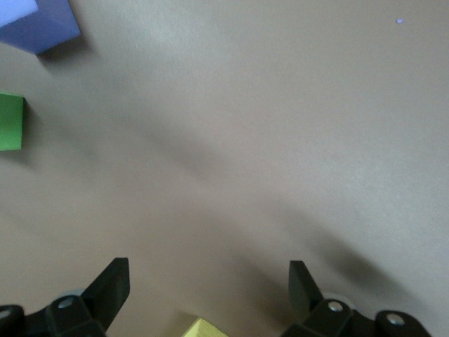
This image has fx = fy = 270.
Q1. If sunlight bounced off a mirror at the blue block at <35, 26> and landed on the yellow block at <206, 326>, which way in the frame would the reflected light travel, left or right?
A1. right

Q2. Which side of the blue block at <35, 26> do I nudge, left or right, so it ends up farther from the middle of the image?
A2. right

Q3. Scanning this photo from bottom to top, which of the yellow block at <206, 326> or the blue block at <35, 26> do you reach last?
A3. the blue block

